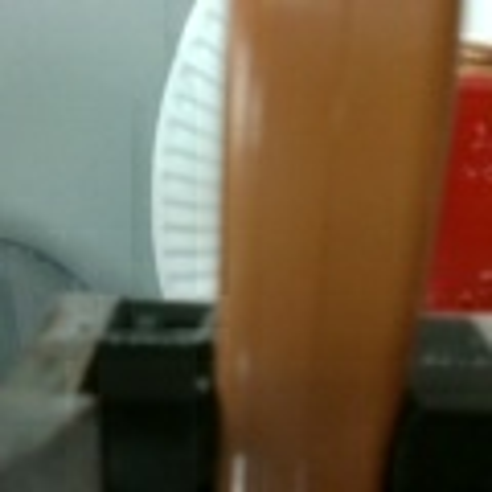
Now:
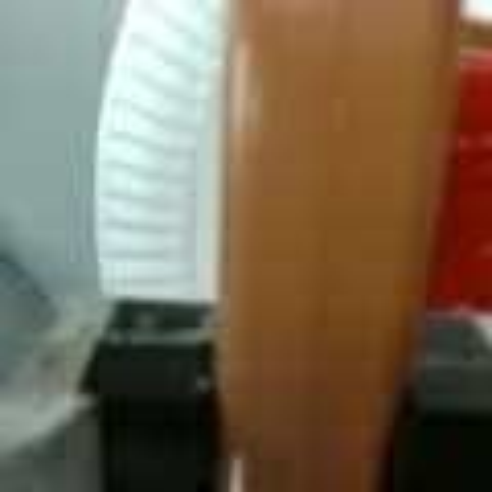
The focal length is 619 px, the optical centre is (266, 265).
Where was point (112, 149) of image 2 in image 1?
[167, 162]
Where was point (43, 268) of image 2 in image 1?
[94, 273]
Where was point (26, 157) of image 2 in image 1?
[78, 175]
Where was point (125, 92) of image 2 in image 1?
[177, 113]
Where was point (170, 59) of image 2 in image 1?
[217, 84]
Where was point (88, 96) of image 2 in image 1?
[136, 118]
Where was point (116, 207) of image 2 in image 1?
[171, 211]
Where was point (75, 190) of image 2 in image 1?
[125, 201]
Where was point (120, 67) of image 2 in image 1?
[174, 92]
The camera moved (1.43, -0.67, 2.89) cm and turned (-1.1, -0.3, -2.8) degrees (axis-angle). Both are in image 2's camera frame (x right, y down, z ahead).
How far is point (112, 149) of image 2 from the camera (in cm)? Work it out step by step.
In image 1: (167, 162)
Lens distortion: small
Corrected for the turn = (167, 162) rotated by (1.1, 0.3, 2.8) degrees = (175, 145)
Shift in x = 175 − 112 = 63 px
Pixels from centre = 175 − 266 = -91 px
Depth = (focal length × move right − pixels from centre × move ahead) / shift = (619 × 1.43 − (-91) × 2.89) / 63 = (885.17 − (-262.99)) / 63 = 1148.16 / 63 = 18.2 cm
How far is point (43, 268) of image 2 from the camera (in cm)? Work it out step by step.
In image 1: (94, 273)
Lens distortion: small
Corrected for the turn = (94, 273) rotated by (1.1, 0.3, 2.8) degrees = (98, 253)
Shift in x = 98 − 43 = 55 px
Pixels from centre = 98 − 266 = -168 px
Depth = (focal length × move right − pixels from centre × move ahead) / shift = (619 × 1.43 − (-168) × 2.89) / 55 = (885.17 − (-485.52)) / 55 = 1370.69 / 55 = 24.9 cm
